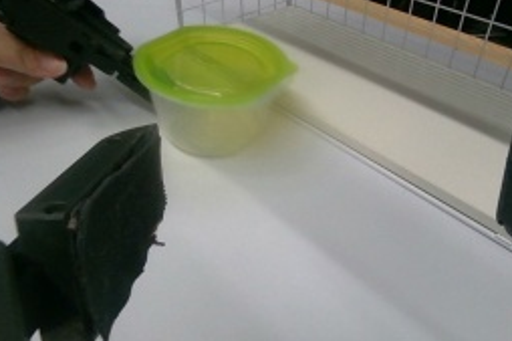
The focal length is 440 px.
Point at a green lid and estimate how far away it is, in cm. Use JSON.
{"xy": [212, 65], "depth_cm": 35.0}
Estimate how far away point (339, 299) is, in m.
0.231
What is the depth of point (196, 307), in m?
0.225
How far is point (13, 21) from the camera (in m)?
0.294
